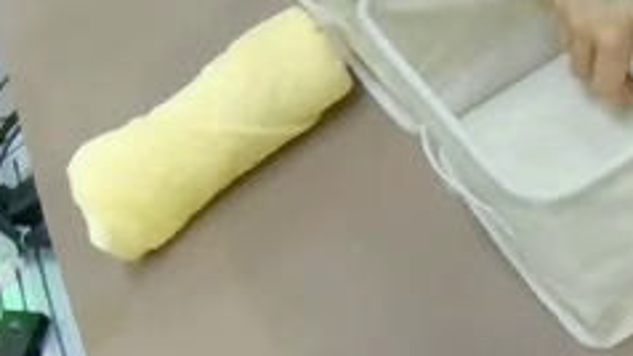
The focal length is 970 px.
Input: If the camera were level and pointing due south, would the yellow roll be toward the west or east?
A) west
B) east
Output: B)
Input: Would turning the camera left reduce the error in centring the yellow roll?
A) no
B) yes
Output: B)
